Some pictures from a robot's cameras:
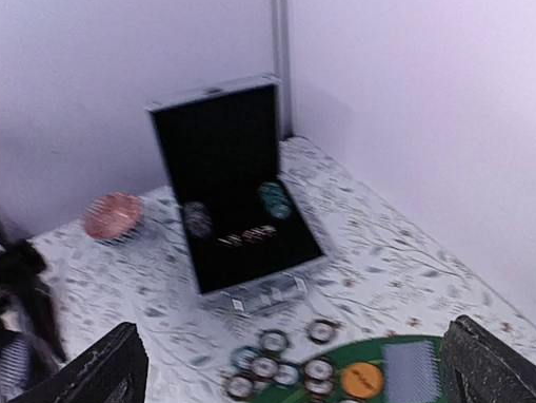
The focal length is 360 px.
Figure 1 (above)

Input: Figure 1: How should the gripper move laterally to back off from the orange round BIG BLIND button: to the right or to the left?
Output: Left.
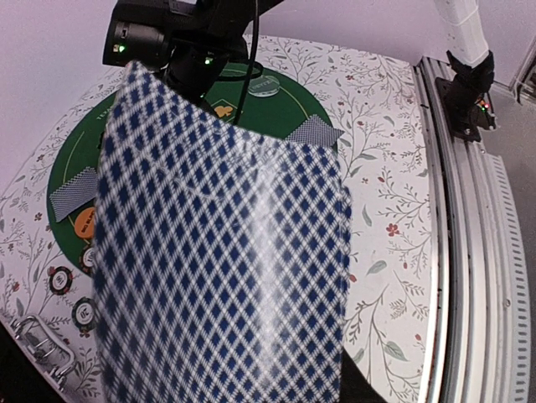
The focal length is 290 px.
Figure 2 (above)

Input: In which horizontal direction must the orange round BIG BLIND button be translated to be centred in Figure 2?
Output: Right.
